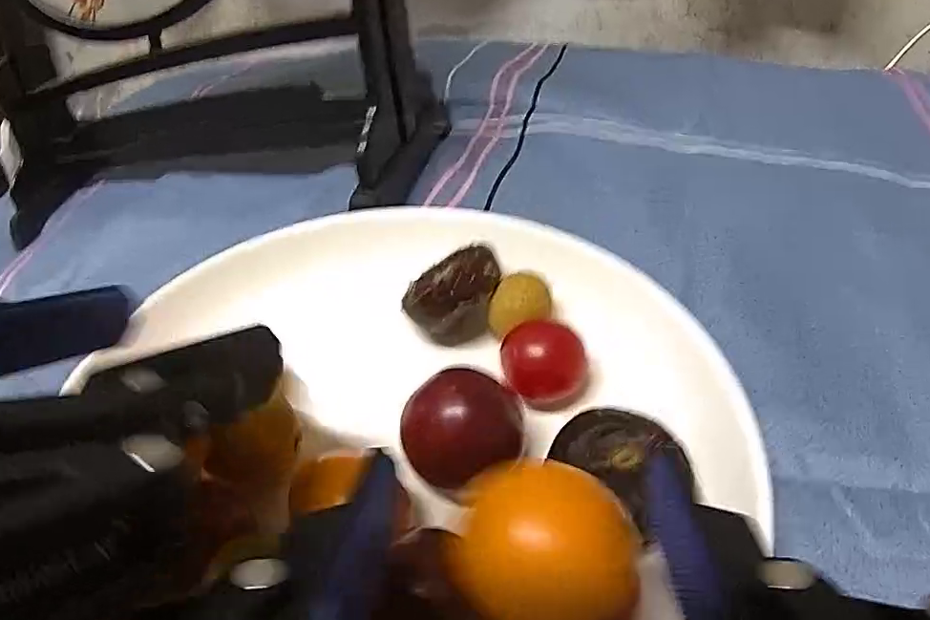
Operator: If the orange at <546, 552> and the red cherry tomato at <540, 353> were towed in a line straight toward the camera, would the orange at <546, 552> be in front?
Robot: yes
Operator: Looking from the bottom of the picture upward, is the red cherry tomato at <540, 353> seen later than the orange at <546, 552>?
Robot: yes
Operator: Suppose a leash fixed at the camera lets a toy go as far as the red cherry tomato at <540, 353> at most. Could the toy get to the orange at <546, 552>?
Robot: yes
Operator: With a dark bar growing down from the image's top, would the red cherry tomato at <540, 353> stay uncovered longer than the orange at <546, 552>?
Robot: no
